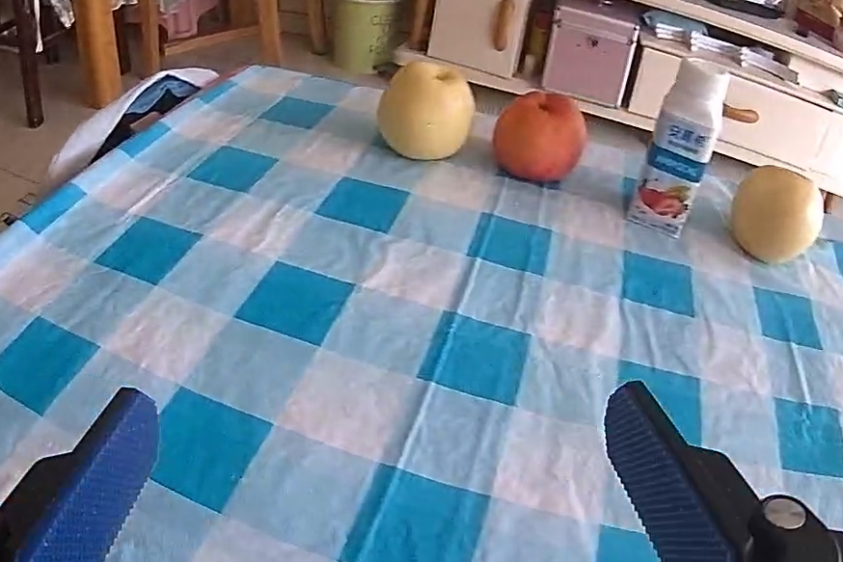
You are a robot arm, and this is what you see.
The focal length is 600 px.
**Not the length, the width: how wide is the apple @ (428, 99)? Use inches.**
My estimate is 2.9 in.

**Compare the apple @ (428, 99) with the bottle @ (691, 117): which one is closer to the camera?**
The nearer one is the bottle.

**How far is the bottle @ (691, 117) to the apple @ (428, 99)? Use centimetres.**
~20.1 cm

